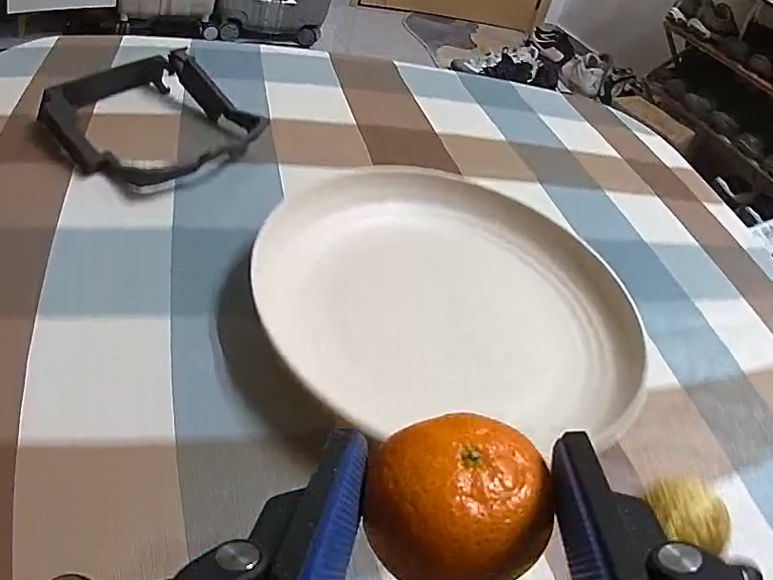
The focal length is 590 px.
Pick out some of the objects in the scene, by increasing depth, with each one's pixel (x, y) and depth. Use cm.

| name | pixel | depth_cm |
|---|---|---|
| round white plate | [398, 298] | 28.9 |
| shoe | [585, 73] | 194.9 |
| shoe | [554, 45] | 218.6 |

